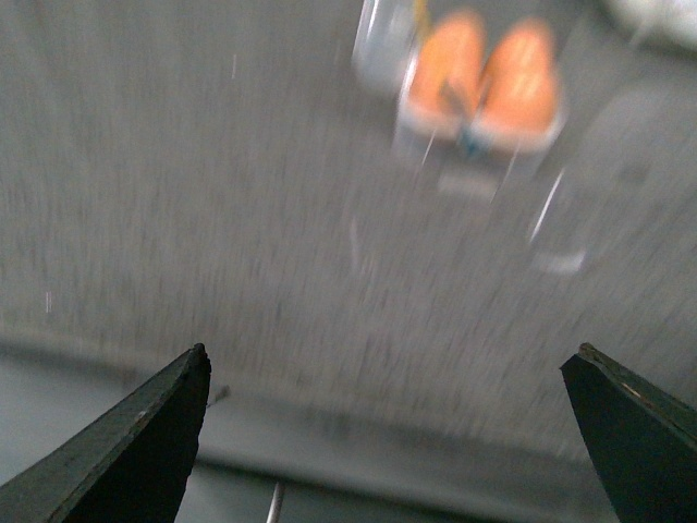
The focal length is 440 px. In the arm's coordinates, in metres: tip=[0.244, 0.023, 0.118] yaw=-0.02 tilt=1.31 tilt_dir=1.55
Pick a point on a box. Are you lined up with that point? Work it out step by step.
Box: pixel (471, 141)
Where the gripper would land if lowered straight down: (358, 483)
Gap right in the image ≈ 0.063 m
Gap up in the image ≈ 0.176 m
Image right, in the arm's axes = (cos(yaw), sin(yaw)) = (cos(-0.02), sin(-0.02)) = (1.000, -0.020)
Image up, in the arm's axes = (-sin(yaw), cos(yaw)) = (0.020, 1.000)
Move = gap right · image right + gap up · image up = 0.063 · (1.000, -0.020) + 0.176 · (0.020, 1.000) = (0.067, 0.175) m
Goal = tip + move = (0.244, 0.023) + (0.067, 0.175) = (0.311, 0.198) m
Length of the move = √(0.067² + 0.175²) = 0.187 m
Lined up (within 0.02 m)? 0.187 ≥ 0.02, so no
